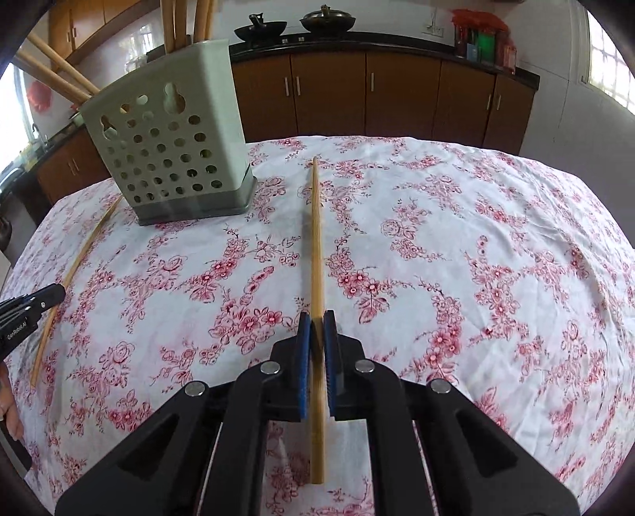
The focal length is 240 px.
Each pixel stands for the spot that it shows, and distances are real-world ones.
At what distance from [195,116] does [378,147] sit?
0.212 meters

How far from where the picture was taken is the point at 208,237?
18.1 cm

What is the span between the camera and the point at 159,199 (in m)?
0.183

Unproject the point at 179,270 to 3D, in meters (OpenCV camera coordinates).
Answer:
(-0.101, 0.009, 0.161)

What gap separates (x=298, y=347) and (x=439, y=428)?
59 mm

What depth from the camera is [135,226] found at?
20.2cm

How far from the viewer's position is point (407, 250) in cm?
16.3

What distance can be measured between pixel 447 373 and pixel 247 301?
121 millimetres

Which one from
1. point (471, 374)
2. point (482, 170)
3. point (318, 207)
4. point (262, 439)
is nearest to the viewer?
point (262, 439)

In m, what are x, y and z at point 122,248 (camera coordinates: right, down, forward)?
(-0.188, -0.009, 0.183)

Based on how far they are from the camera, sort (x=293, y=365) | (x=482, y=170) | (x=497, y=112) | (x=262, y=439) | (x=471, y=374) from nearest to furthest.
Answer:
1. (x=262, y=439)
2. (x=293, y=365)
3. (x=471, y=374)
4. (x=482, y=170)
5. (x=497, y=112)

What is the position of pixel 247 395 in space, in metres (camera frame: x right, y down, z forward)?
(-0.021, 0.042, 0.064)

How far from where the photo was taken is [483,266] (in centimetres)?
14.9

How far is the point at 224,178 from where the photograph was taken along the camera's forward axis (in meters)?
0.174

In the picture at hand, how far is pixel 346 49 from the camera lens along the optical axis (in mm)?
864

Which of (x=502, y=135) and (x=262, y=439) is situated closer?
(x=262, y=439)

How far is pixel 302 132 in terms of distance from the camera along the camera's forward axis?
1235 millimetres

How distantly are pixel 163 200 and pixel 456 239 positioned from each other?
0.818 feet

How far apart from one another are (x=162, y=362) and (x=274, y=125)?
1.346 meters

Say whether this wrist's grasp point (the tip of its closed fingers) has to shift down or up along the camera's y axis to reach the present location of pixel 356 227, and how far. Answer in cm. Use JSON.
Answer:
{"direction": "up", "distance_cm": 5.9}

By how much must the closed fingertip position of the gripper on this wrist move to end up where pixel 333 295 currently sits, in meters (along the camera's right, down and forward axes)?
(0.009, -0.015, 0.014)

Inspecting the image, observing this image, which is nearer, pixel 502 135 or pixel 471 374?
pixel 471 374

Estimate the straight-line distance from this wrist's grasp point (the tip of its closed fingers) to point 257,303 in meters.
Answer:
0.039

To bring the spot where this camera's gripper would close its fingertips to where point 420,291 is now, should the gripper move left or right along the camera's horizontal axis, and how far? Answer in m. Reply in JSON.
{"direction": "right", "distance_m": 0.062}

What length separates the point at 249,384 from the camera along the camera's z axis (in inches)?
2.70

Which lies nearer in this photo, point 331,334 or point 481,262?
point 331,334

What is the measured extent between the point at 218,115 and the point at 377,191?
146 mm
